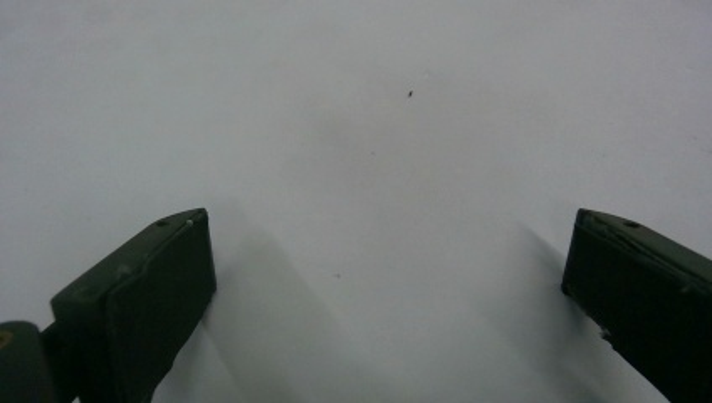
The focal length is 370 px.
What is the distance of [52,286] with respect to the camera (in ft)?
0.297

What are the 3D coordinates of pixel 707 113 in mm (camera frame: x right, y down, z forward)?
(118, -29, 122)

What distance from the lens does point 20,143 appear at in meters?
0.118

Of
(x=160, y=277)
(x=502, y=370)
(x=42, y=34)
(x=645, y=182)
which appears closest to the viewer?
(x=160, y=277)

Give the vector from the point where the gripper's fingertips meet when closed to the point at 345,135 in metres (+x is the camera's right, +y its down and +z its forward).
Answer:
(-0.012, -0.028, 0.006)

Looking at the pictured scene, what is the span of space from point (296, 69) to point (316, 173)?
0.044 m

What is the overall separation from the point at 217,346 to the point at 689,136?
0.156 m

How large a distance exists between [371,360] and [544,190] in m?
0.071

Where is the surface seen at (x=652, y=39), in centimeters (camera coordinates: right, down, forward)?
(11.3, -6.1, 13.8)

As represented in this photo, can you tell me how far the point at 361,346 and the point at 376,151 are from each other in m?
0.058

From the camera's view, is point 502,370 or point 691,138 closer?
point 502,370

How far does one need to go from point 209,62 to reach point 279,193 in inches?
2.47

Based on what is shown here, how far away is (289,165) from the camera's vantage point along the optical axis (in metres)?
0.114

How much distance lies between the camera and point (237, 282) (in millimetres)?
98

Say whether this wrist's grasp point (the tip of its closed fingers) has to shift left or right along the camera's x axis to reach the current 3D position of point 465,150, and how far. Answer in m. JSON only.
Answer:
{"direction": "right", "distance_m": 0.026}

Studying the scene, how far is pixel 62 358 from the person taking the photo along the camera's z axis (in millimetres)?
53

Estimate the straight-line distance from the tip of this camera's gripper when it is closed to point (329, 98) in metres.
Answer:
0.047

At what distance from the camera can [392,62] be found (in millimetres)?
133

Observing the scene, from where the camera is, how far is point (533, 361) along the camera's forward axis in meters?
0.089

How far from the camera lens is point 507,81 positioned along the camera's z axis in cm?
12.9

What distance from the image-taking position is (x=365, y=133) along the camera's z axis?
0.390 feet

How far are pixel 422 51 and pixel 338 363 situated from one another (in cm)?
11.0

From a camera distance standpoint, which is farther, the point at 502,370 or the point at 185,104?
the point at 185,104

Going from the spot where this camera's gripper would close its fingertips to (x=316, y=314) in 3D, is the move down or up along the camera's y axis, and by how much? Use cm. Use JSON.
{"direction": "down", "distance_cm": 2.3}

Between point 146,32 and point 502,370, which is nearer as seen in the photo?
point 502,370

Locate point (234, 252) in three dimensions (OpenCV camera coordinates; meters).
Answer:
(-0.034, 0.014, 0.101)

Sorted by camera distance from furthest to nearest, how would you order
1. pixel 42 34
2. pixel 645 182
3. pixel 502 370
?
1. pixel 42 34
2. pixel 645 182
3. pixel 502 370
